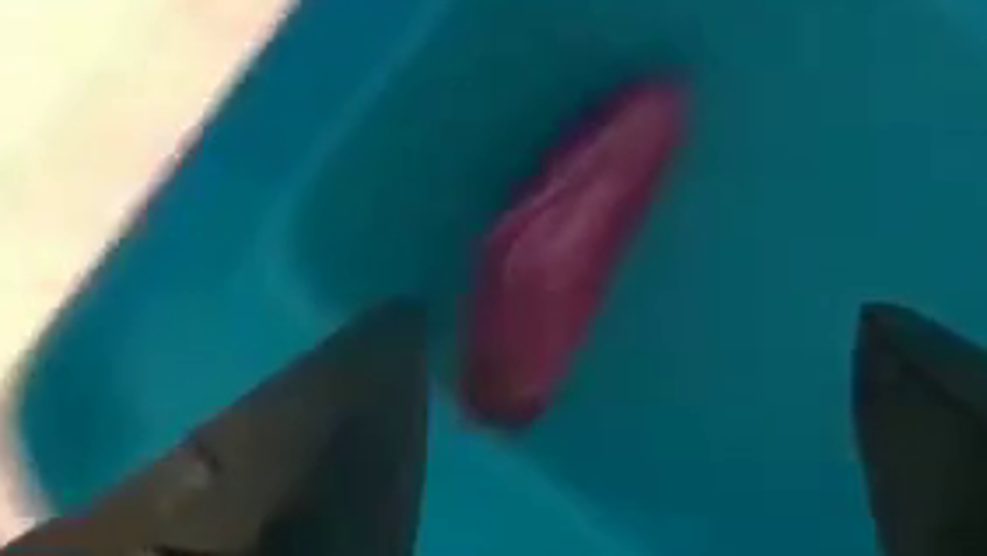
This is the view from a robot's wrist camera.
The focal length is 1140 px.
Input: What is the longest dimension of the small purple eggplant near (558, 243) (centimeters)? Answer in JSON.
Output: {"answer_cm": 6.0}
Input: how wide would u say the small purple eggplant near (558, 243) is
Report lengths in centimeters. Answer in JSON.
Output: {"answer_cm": 1.9}
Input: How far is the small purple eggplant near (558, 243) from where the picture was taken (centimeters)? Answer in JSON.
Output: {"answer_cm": 17.5}
